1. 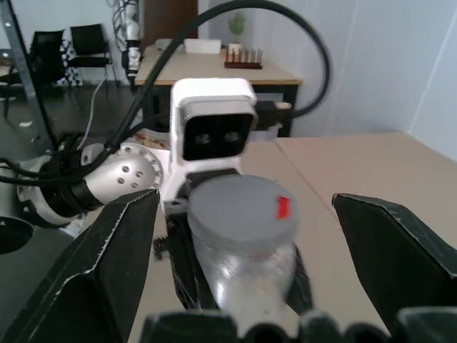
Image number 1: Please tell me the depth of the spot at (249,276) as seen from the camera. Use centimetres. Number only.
10.4
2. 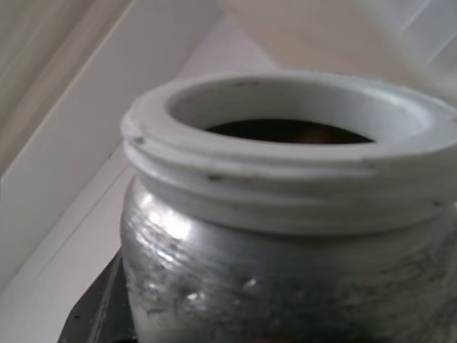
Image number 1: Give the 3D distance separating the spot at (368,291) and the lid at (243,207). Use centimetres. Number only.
5.1
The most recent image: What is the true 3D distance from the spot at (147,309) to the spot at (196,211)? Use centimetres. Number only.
1.6
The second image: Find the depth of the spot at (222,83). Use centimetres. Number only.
6.4
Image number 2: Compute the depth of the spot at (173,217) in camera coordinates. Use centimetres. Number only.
5.6
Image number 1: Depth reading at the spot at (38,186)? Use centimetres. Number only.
23.3
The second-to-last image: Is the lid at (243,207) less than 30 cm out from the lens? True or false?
true
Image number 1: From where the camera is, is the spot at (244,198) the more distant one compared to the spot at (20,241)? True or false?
false
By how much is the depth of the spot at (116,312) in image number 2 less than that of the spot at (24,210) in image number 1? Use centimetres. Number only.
18.7
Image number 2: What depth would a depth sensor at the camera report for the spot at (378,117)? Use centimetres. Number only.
6.4
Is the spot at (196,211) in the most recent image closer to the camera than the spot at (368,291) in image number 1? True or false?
true
